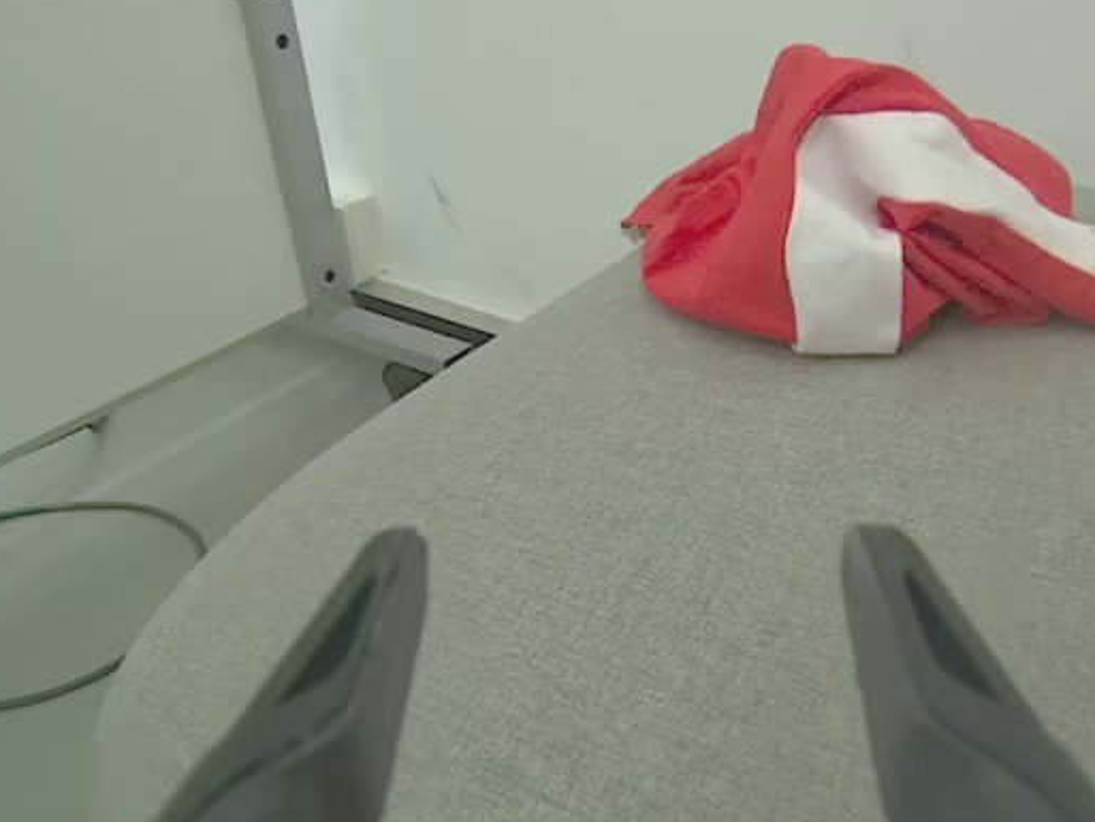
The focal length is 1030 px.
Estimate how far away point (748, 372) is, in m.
0.370
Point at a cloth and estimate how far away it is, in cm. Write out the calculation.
Pixel: (882, 210)
Edges: (854, 352), (940, 95)
Span in pixels = √((940 - 854)² + (352 - 95)²) = 271 px
Physical span ≈ 9.0 cm
Depth = focal length × physical span / span in pixels = 1030 × 9.0 / 271 = 34.2 cm
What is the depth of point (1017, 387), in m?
0.343
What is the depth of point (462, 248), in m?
1.016
